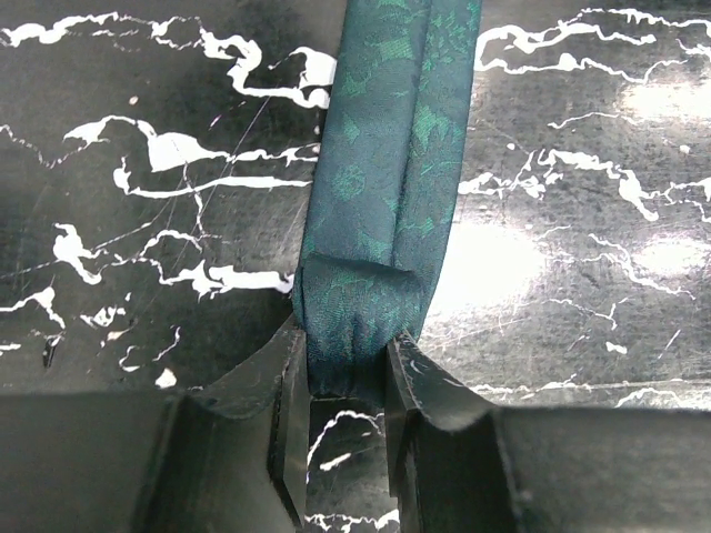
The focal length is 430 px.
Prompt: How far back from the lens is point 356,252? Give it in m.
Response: That's 0.150 m.

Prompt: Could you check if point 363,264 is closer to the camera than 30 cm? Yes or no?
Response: Yes.

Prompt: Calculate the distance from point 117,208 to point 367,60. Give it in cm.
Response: Around 10.3 cm.

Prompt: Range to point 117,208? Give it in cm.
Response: I'd say 15.0 cm.

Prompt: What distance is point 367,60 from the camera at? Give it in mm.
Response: Roughly 156 mm.

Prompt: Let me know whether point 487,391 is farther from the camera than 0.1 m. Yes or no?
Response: Yes.

